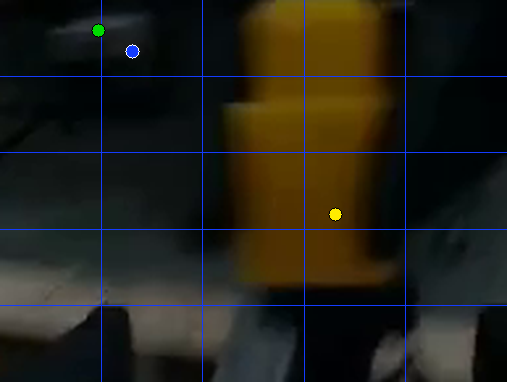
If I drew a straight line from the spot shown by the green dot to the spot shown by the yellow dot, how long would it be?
Approx. 0.096 meters

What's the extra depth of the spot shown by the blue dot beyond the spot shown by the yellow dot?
Approx. 0.059 meters

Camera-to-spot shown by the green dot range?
Approx. 0.230 meters

